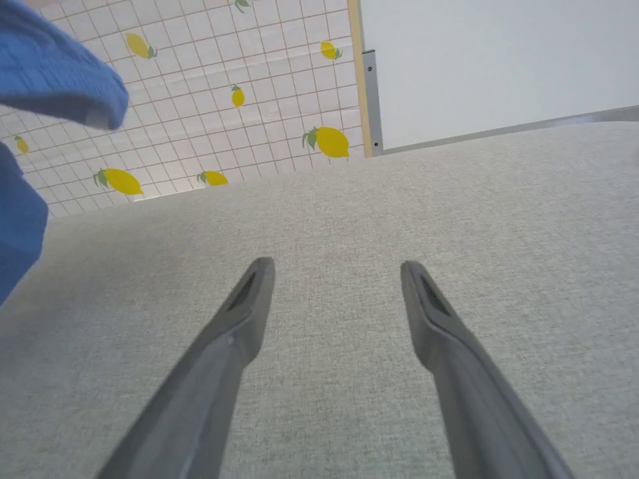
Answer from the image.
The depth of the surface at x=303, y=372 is 16.8 cm.
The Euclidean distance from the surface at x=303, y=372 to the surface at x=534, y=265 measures 14.9 cm.
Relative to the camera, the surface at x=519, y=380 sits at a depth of 14.5 cm.
